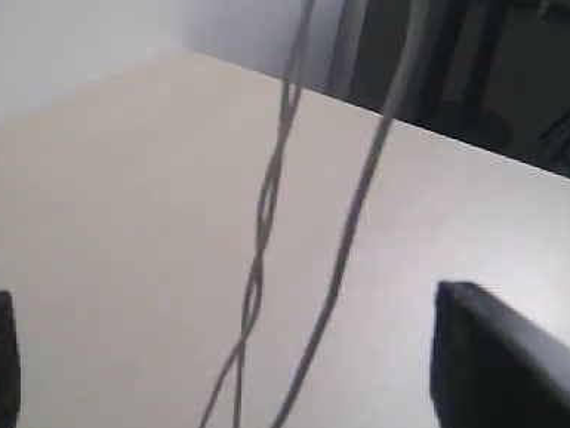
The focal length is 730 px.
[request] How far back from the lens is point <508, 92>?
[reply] That's 120.5 inches.
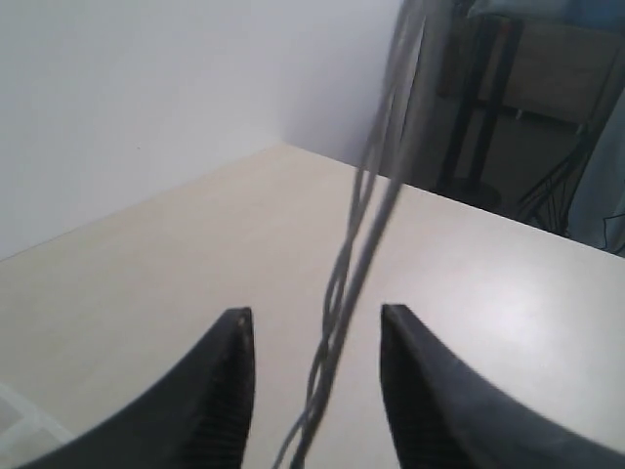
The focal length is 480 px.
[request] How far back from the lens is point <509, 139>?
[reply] That's 138.2 inches.
